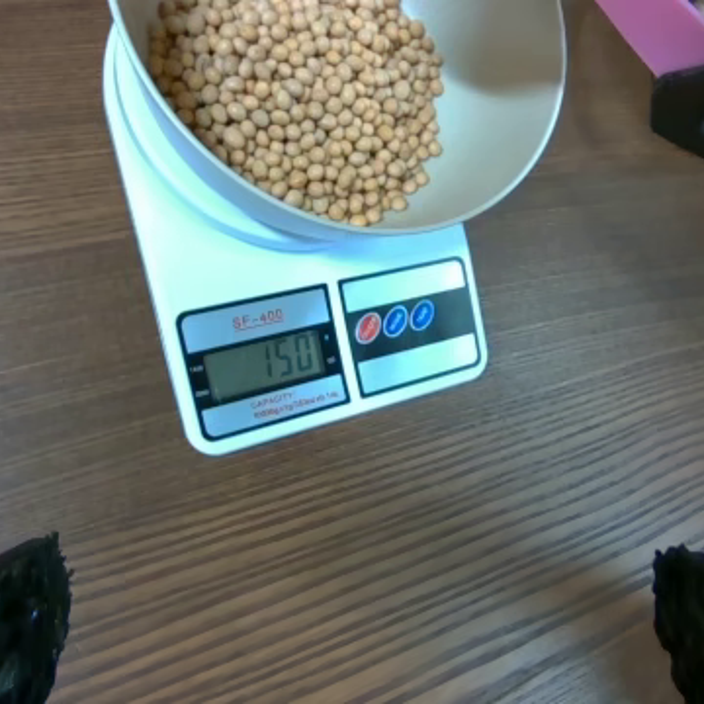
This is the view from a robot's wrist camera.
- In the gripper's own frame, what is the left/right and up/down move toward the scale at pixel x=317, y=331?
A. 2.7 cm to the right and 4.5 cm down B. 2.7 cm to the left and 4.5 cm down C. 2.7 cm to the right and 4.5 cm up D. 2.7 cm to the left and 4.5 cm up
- B
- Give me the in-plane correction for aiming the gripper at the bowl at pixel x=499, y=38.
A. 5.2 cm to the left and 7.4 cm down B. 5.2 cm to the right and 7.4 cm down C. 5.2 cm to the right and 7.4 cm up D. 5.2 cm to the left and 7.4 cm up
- C
